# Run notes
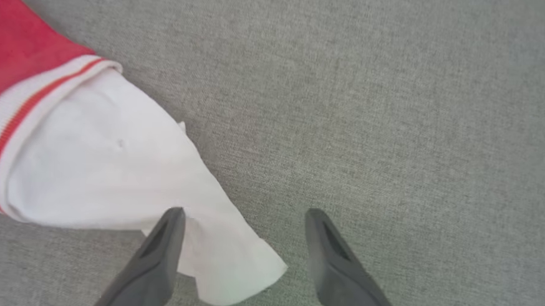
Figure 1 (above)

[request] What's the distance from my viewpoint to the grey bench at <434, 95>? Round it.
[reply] The grey bench at <434, 95> sits about 7 inches away.
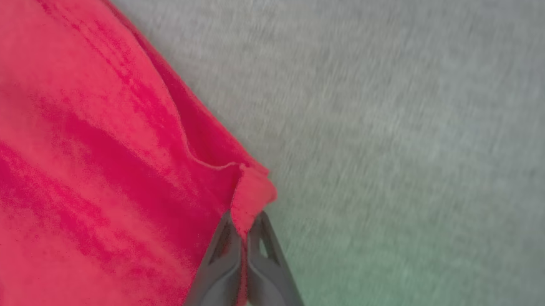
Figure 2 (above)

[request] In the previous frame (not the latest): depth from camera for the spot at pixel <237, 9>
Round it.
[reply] 7 inches or so.
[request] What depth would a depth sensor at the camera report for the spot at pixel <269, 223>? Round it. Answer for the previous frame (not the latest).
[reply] Roughly 6 inches.
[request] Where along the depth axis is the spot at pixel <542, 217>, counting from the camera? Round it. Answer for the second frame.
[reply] Depth: 4 inches.
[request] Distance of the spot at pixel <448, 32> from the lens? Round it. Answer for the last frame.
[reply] It's roughly 5 inches from the lens.
